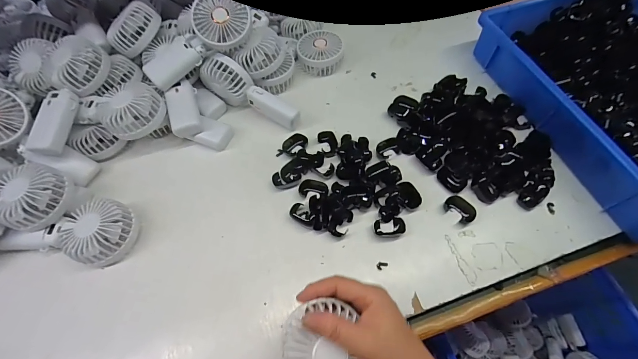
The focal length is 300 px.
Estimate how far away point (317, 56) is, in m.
0.54
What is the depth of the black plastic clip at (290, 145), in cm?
48.2
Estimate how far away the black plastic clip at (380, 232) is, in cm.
40.9
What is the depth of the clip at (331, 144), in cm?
47.8
